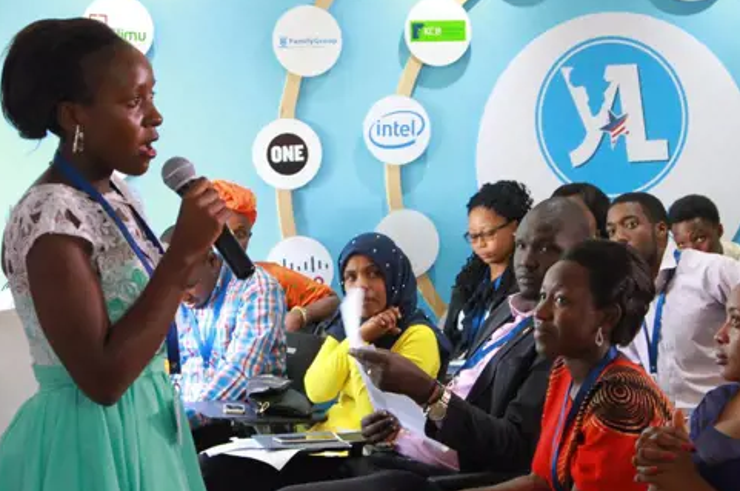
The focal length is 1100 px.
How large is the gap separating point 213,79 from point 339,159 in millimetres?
755

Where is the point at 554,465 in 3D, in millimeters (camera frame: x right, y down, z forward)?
(387, 462, 2309)

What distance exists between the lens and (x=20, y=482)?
60.9 inches

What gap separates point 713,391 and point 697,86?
4.07 m

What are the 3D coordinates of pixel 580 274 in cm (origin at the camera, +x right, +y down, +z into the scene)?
(45, 6, 232)

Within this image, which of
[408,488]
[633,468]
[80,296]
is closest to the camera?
[80,296]

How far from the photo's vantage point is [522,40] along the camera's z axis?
225 inches

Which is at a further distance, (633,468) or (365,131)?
(365,131)

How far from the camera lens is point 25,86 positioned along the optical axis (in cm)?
158

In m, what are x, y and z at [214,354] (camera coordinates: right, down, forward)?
(-0.58, 0.41, 4.10)

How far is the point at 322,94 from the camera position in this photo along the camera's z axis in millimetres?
5619

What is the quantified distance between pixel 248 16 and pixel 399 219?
129 centimetres

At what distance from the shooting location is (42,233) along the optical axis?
148cm

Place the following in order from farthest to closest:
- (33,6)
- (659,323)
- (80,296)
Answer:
(33,6), (659,323), (80,296)

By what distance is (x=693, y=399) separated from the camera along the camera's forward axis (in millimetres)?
4316

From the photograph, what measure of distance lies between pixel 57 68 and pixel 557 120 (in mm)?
4401

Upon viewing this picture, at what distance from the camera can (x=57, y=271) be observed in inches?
57.8

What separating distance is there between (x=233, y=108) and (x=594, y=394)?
12.1 ft

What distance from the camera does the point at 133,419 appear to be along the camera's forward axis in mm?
1557

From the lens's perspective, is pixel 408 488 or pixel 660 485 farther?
pixel 408 488

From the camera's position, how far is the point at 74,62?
1.57 metres

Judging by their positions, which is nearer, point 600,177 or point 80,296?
point 80,296

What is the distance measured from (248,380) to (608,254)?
1.79 metres
